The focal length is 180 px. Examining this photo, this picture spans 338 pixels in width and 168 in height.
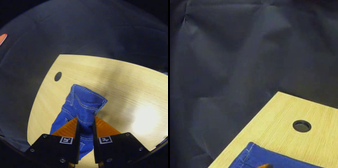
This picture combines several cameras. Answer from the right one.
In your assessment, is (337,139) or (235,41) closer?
(337,139)

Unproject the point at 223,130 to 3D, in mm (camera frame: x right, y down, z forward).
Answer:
(-152, 237, 810)

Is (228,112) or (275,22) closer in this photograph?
(275,22)

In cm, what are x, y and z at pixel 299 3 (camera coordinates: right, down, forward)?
(10.8, -25.7, 44.9)

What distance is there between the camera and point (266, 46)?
592 millimetres

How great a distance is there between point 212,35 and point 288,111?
0.412 metres

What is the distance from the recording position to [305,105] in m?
0.615

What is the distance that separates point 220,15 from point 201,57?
7.73 inches

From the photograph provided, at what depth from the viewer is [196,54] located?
679 mm

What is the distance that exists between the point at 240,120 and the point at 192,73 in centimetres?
30.2

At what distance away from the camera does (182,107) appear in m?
0.748

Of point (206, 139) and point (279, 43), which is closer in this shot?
point (279, 43)

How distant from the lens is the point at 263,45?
23.41 inches

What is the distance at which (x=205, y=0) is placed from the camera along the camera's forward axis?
56.5 cm

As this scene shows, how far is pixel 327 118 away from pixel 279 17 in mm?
402

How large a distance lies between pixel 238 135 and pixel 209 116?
1.069 feet

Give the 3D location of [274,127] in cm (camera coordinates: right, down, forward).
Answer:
(5.8, 14.7, 52.5)

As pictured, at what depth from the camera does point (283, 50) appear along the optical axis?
56.6cm

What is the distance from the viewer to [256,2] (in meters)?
0.516

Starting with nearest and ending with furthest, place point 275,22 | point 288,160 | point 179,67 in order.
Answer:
point 288,160, point 275,22, point 179,67

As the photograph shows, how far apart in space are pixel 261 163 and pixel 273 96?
1.157 ft

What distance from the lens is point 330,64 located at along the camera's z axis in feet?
1.622

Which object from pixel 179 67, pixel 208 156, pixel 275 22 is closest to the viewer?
pixel 275 22
